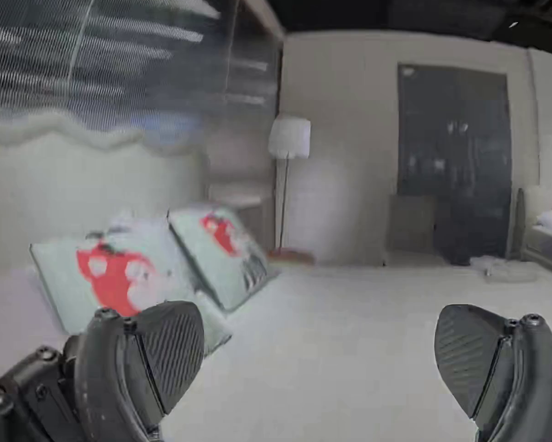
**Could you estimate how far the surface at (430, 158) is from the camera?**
244 cm from the camera.

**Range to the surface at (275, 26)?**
Estimated at 237 cm.

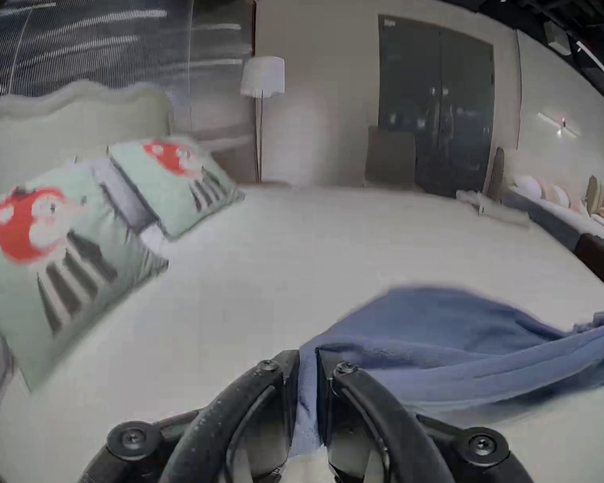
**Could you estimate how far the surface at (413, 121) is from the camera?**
209 cm from the camera.

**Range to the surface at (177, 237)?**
Estimated at 60 cm.

